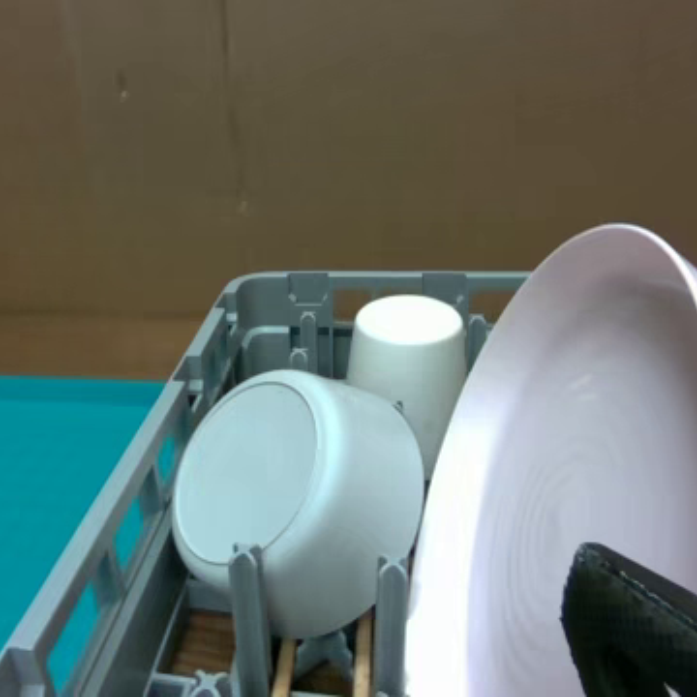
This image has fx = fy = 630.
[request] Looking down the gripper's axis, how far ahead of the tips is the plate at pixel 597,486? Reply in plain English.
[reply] Depth-wise, along the approach, the plate at pixel 597,486 lies in front of the fingers by 10.1 centimeters.
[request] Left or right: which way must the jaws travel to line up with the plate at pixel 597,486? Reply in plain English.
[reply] Measured against the claw, the plate at pixel 597,486 lies right.
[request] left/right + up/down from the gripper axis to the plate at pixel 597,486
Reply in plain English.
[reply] To center the plate at pixel 597,486 on the tool axis, the gripper moves 11.3 centimeters right and 6.0 centimeters down.
